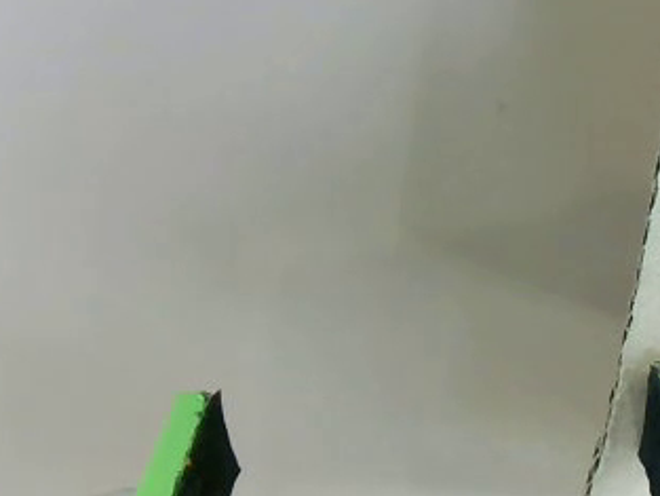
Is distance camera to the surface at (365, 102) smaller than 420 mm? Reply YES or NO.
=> YES
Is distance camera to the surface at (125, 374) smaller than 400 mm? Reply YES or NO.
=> YES
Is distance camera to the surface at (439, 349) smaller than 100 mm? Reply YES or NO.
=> NO
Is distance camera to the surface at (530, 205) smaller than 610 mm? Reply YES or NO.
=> YES
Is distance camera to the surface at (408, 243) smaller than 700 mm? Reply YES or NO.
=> YES
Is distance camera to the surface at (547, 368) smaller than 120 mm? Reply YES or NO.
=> NO
